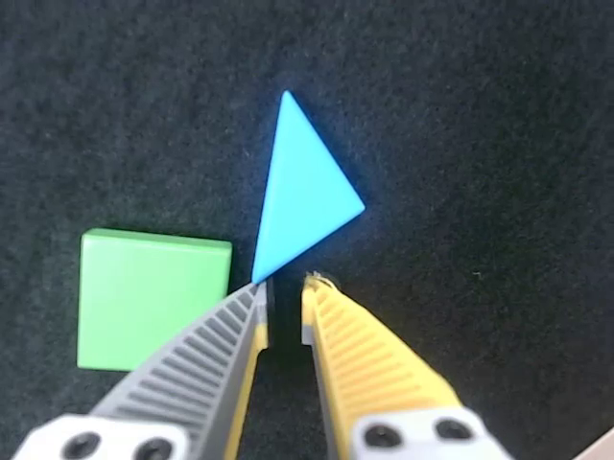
Taking depth into account, what's the distance between the spot at pixel [541, 83] and the spot at pixel [177, 375]? Roughly is fine.
11 centimeters
What's the depth to the spot at pixel [541, 83]? Roughly is fine.
11 centimeters
How far from the camera would you say the spot at pixel [560, 120] is? Roughly is fine.
12 centimeters
Tell me: the spot at pixel [177, 375] or the spot at pixel [568, 80], which is nearer the camera?
the spot at pixel [177, 375]
Depth estimate for the spot at pixel [70, 338], please. Roughly is fine.
12 centimeters
The spot at pixel [164, 51] — depth? Roughly is fine.
10 centimeters
Looking at this photo, what's the depth of the spot at pixel [134, 101]? Roughly is fine.
11 centimeters
